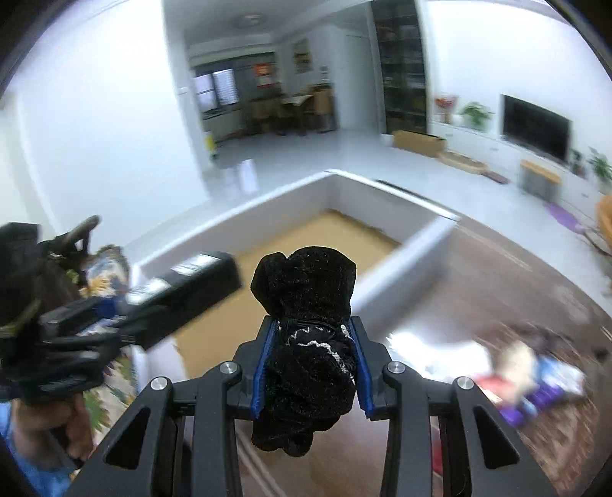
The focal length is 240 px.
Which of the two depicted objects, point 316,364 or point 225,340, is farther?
point 225,340

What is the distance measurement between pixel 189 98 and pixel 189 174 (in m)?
2.06

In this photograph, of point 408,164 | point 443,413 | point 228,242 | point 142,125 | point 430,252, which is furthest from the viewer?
point 408,164

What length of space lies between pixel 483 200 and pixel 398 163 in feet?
3.54

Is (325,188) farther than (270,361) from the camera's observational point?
Yes

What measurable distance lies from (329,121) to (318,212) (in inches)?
154.14

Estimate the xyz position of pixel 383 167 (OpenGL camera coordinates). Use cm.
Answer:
(78.7, 100.1, -233.7)

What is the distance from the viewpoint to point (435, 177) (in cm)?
205.4

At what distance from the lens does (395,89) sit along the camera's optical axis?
2.72 m

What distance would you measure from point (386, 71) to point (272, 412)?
13.384 feet

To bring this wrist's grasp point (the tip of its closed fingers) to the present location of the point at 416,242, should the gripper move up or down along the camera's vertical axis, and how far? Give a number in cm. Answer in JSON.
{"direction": "up", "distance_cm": 6.1}

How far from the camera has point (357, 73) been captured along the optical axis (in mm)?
3047

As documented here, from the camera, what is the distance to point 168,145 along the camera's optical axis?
1.78 meters

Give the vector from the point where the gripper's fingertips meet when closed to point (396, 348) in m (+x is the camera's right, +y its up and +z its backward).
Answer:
(0.117, -0.086, -0.165)

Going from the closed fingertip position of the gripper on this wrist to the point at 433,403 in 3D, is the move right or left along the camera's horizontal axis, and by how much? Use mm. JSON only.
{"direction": "right", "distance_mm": 40}

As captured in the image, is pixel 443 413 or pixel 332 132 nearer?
pixel 443 413

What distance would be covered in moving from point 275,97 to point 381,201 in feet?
16.62

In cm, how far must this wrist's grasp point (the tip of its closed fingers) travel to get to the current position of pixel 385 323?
22.4

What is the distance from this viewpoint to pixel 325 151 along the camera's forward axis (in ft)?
9.79

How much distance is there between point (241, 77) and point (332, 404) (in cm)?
550.6

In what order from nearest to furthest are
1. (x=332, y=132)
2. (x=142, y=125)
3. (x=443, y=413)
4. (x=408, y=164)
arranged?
(x=443, y=413) → (x=142, y=125) → (x=408, y=164) → (x=332, y=132)

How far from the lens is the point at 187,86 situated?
272.2cm

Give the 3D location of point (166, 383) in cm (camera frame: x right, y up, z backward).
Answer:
(-5.0, -4.3, -6.2)

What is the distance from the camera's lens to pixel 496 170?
1992 mm

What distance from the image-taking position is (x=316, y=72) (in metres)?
3.33

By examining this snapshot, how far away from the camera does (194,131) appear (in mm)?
3065

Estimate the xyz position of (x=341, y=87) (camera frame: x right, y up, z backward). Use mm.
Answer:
(534, 2940, -3228)
